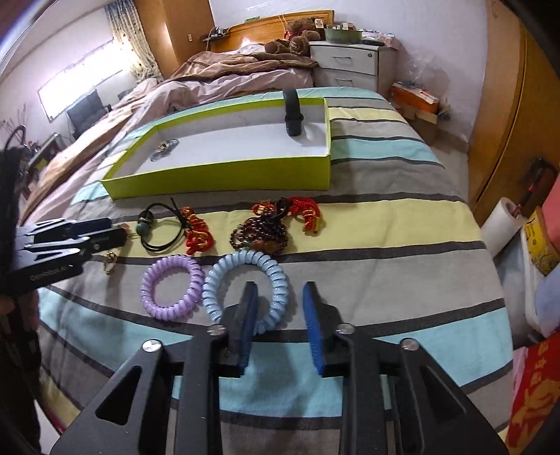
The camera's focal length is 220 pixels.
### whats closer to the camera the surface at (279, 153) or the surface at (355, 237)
The surface at (355, 237), it seems.

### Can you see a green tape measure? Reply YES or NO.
NO

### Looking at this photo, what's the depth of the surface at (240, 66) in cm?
That's 88.7 cm.

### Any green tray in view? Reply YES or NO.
YES

